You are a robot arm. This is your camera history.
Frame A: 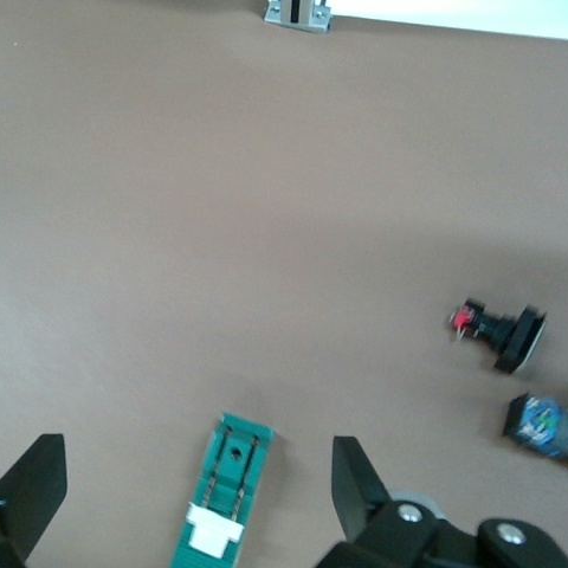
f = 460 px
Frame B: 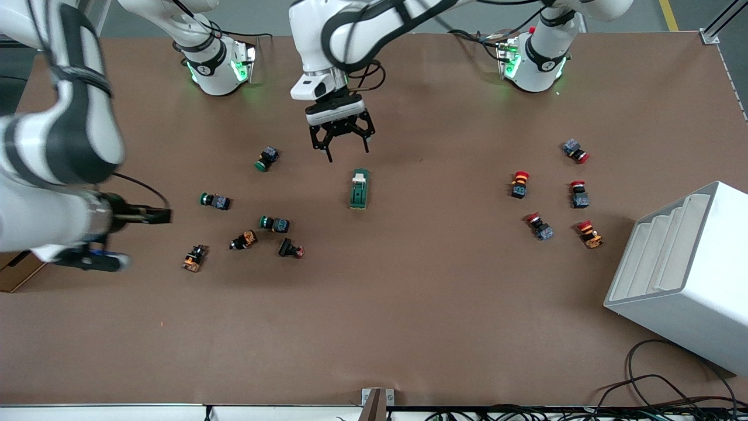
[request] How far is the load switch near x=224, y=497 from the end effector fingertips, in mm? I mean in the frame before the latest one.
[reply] 188
